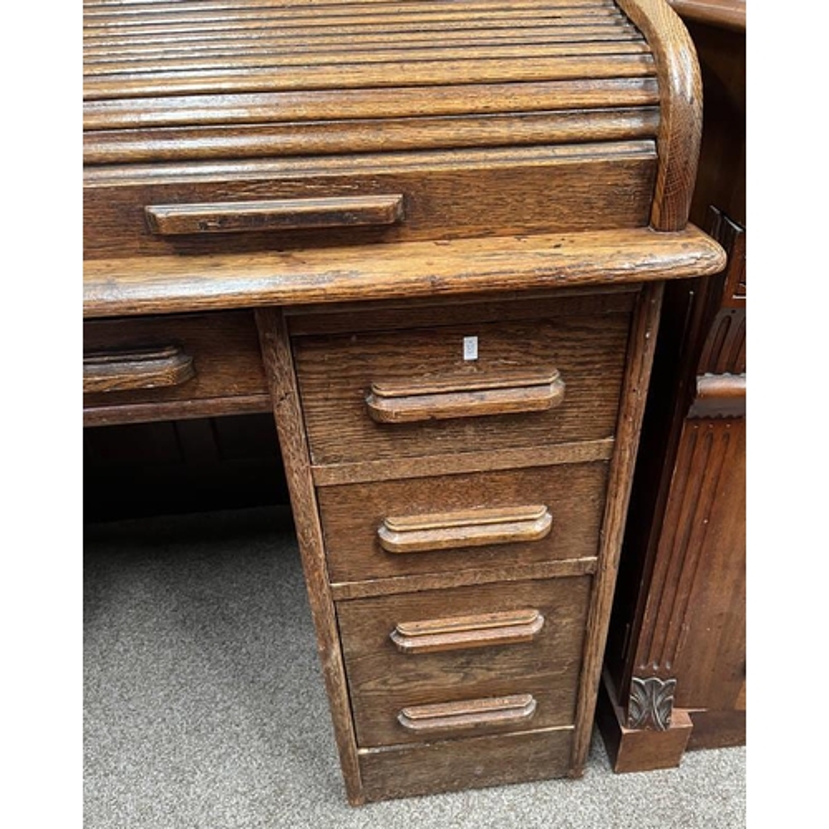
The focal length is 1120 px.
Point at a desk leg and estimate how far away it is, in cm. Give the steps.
Pixel: (307, 533)
Edge pixels: (267, 309), (357, 801)
Size in the image = sqrt((357 - 267)**2 + (801 - 309)**2) = 500 px
Actual size ~ 67.4 cm
Distance = focal length * actual size / size in the image = 1120 * 67.4 / 500 = 151.0 cm
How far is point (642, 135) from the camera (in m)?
1.31
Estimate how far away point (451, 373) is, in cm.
143.1
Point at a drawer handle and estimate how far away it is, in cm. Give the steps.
Pixel: (274, 214)
Edge pixels: (148, 221), (400, 208)
Size in the image = sqrt((400 - 148)**2 + (221 - 208)**2) = 252 px
Actual size ~ 29.3 cm
Distance = focal length * actual size / size in the image = 1120 * 29.3 / 252 = 130.2 cm
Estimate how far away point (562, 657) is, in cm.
179.2
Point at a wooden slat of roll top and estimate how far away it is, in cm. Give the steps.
Pixel: (367, 103)
Edge pixels: (83, 118), (655, 88)
Size in the image = sqrt((655 - 83)**2 + (118 - 88)**2) = 573 px
Actual size ~ 66.6 cm
Distance = focal length * actual size / size in the image = 1120 * 66.6 / 573 = 130.2 cm
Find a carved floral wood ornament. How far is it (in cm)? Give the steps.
Pixel: (650, 703)
Edge pixels: (645, 727), (657, 677)
Size in the image = sqrt((657 - 645)**2 + (727 - 677)**2) = 51 px
Actual size ~ 8.8 cm
Distance = focal length * actual size / size in the image = 1120 * 8.8 / 51 = 193.3 cm
